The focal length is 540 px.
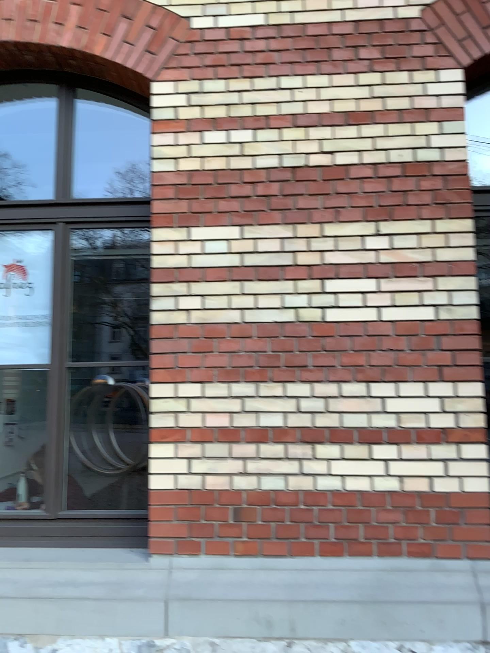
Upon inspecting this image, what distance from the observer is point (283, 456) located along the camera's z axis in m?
2.54

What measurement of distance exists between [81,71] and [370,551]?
2.83 m

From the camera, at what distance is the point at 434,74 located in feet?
8.93

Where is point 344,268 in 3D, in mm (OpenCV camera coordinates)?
(489, -251, 2631)

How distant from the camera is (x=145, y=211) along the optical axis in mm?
2975

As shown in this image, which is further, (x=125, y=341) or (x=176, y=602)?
(x=125, y=341)

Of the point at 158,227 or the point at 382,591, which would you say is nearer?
the point at 382,591

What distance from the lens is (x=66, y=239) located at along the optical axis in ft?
9.78

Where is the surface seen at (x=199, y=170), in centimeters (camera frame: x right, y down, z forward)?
(-23, -75, 272)

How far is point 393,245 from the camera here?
104 inches

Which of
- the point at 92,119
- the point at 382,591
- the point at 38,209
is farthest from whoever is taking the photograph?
the point at 92,119

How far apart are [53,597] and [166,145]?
86.3 inches

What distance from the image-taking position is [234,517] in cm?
251

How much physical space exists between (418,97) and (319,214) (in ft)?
2.57

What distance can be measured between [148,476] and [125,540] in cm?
41

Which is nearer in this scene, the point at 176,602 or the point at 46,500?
the point at 176,602

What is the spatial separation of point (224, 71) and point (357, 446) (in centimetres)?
199

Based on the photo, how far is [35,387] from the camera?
2891mm

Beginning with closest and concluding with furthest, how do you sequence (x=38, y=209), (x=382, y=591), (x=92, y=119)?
1. (x=382, y=591)
2. (x=38, y=209)
3. (x=92, y=119)

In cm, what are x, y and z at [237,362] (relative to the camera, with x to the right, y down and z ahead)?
(-3, 21, 260)

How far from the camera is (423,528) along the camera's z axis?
2465mm

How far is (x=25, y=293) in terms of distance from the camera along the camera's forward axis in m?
3.02

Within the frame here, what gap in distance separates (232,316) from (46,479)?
130 cm
